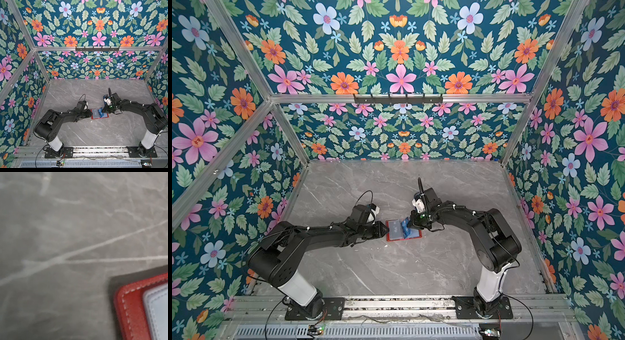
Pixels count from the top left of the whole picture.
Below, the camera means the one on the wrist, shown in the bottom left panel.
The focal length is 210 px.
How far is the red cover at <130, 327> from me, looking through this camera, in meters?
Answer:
That's 0.090 m.
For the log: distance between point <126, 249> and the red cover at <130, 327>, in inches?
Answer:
approx 1.3 in
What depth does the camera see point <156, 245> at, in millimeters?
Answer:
Looks like 101 mm.
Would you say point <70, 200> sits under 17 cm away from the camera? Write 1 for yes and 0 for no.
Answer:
1
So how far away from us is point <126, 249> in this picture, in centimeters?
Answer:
That's 9.6 cm.
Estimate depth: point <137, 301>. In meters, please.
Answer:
The depth is 0.092 m.
